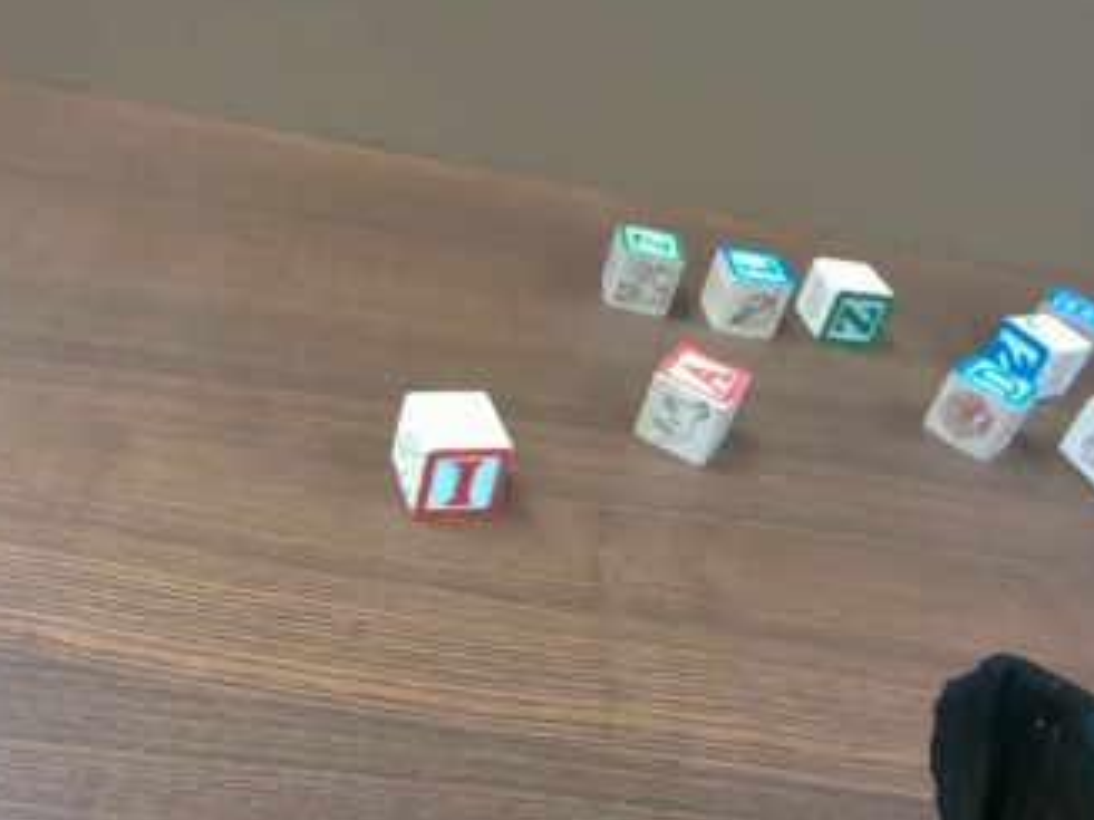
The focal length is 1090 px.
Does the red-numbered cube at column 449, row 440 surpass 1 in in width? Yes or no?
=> Yes
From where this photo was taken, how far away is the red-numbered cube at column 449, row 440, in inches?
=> 13.8 in
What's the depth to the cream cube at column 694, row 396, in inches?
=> 16.0 in
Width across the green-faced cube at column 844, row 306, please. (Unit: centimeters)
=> 4.2 cm
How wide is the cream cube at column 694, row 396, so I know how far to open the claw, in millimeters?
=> 31 mm
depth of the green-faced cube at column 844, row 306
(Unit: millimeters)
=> 512 mm
